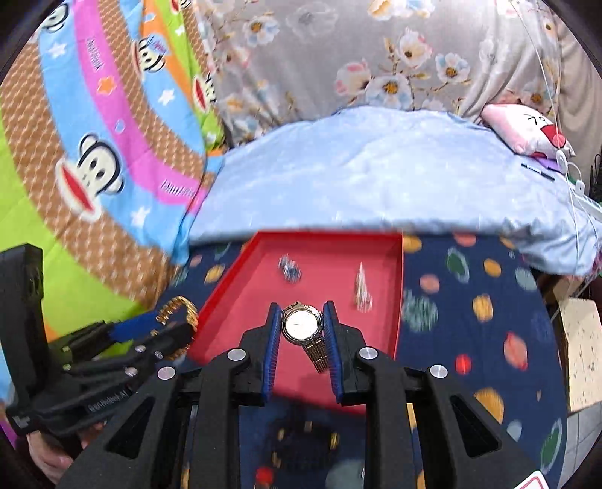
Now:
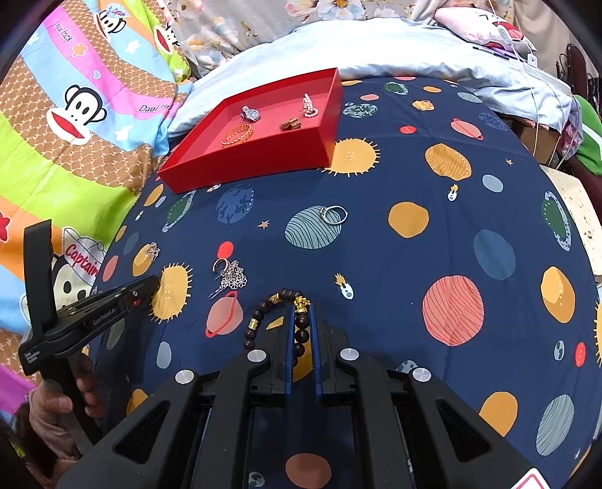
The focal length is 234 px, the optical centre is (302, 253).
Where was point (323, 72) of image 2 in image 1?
[384, 235]
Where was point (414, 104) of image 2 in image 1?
[474, 304]
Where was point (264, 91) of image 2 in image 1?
[308, 238]
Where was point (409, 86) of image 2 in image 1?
[470, 262]
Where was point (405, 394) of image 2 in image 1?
on the gripper
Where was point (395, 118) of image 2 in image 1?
[454, 338]
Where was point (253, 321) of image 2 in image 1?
out of view
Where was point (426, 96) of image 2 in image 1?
[486, 284]
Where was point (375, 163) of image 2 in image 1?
hidden
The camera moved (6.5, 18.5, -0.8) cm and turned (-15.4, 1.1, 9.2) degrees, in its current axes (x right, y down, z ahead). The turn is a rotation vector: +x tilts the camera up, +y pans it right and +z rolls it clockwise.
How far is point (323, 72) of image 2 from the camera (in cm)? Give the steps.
Same point in image 1: (384, 235)
Lens distortion: too large to triangulate
Depth ≈ 31.4 cm
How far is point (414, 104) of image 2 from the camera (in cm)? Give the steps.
Same point in image 1: (474, 304)
Lens distortion: too large to triangulate
Depth ≈ 26.4 cm
